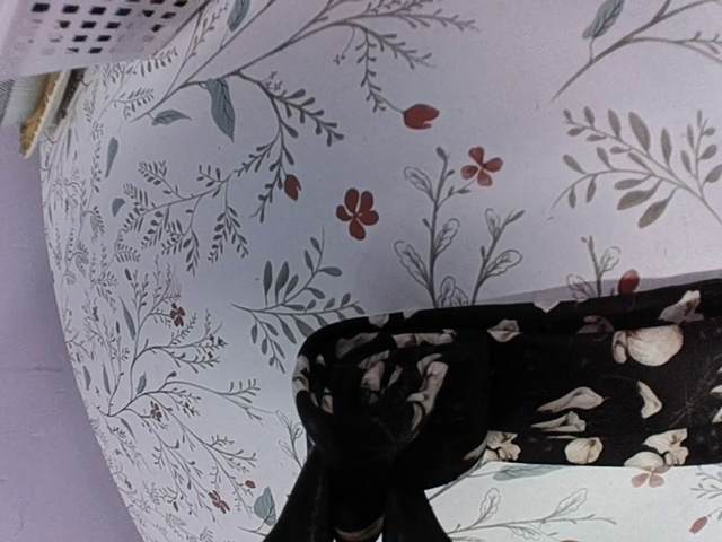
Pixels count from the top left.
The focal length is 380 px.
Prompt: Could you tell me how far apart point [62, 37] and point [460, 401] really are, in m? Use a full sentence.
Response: As the crow flies, point [62, 37] to point [460, 401] is 0.214 metres.

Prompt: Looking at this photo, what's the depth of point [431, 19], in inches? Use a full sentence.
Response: Measured from the camera, point [431, 19] is 4.3 inches away.

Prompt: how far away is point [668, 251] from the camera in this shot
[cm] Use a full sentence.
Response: In this image, the depth of point [668, 251] is roughly 8.4 centimetres.

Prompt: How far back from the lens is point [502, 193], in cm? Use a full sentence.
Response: The range from the camera to point [502, 193] is 10.8 centimetres.

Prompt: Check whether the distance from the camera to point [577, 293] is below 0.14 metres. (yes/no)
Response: yes

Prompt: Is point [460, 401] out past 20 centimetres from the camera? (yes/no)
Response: no

